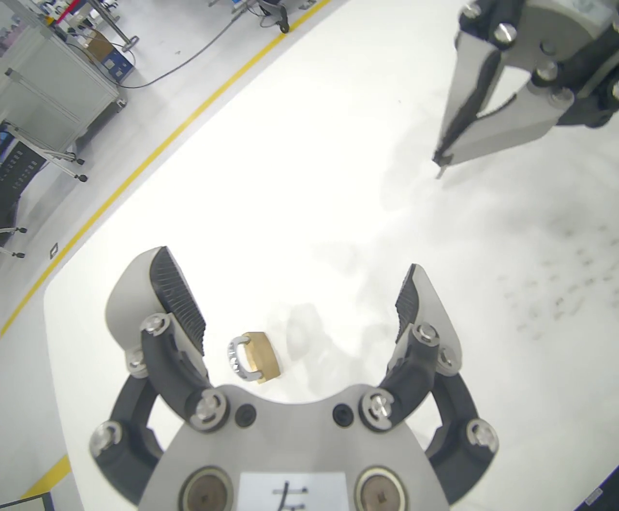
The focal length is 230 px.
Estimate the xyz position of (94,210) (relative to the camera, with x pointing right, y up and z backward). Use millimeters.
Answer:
(-1745, 380, -1870)

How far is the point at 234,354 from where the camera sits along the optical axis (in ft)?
0.589

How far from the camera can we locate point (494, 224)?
0.652 feet

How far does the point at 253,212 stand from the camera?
0.954 ft

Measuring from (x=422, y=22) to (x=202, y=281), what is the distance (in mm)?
468

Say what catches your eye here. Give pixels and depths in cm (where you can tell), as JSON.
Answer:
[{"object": "key", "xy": [440, 173]}, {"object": "brass padlock", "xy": [256, 358], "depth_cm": 20.1}]

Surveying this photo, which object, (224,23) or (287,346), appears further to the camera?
(224,23)

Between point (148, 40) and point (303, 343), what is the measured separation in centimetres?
459.6

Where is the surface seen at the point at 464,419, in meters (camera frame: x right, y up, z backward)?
(0.051, -0.051, -0.068)

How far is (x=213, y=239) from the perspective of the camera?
0.299 metres

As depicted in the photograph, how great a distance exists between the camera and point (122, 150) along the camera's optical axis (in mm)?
2056

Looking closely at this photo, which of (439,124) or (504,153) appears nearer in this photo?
(504,153)

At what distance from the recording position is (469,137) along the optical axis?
0.097 metres

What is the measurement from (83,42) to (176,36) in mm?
1102

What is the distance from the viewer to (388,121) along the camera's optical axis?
268 millimetres

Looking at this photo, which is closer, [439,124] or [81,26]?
[439,124]

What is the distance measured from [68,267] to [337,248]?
18.96 inches

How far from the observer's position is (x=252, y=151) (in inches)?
12.86
